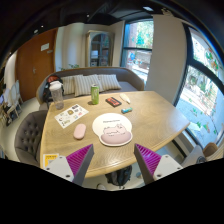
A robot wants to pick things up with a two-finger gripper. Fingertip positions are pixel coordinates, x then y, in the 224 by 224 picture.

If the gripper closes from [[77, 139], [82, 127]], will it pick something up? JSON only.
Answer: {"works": false, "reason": "finger_hits_object"}

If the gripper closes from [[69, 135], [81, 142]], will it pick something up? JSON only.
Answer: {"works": false, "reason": "slips"}

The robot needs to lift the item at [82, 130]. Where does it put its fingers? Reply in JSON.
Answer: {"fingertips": [[72, 134], [87, 129]]}

